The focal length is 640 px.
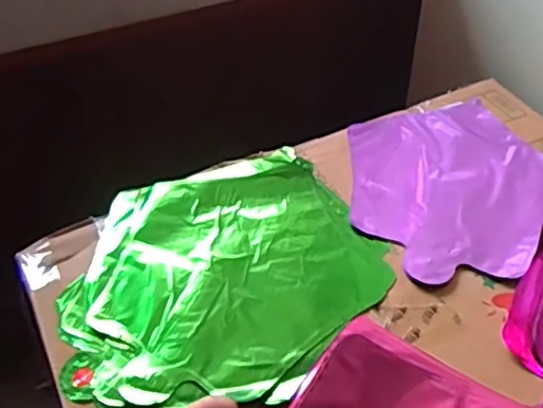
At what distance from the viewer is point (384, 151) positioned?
0.696 meters

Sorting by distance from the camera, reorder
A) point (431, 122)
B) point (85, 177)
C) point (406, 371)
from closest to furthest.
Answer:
point (406, 371) < point (431, 122) < point (85, 177)

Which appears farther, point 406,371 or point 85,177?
point 85,177

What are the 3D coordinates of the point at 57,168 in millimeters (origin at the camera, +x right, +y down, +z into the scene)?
(-415, -70, 1261)

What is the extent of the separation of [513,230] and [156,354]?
34.6cm

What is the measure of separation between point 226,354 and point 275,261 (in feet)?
0.329

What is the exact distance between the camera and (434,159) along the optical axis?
0.685m

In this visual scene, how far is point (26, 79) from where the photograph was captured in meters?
1.066

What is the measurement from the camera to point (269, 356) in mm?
526

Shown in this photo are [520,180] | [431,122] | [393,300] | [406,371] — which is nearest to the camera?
[406,371]

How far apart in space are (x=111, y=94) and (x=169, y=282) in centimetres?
67.2

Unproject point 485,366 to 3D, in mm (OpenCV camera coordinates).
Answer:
(170, 128, 519)

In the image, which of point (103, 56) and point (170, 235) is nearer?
point (170, 235)

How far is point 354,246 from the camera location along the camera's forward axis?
1.964 feet

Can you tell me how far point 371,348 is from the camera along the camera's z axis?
509 millimetres

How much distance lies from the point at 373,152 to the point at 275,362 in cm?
27.3

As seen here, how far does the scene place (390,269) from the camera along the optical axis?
0.585 meters

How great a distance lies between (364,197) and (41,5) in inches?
30.28

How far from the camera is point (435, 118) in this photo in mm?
741

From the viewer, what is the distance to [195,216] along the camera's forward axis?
62.9 centimetres

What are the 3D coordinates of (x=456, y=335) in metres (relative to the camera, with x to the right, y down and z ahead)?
(0.154, 0.108, 0.539)

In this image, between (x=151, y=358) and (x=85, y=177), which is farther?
(x=85, y=177)

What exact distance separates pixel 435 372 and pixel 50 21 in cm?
94.7
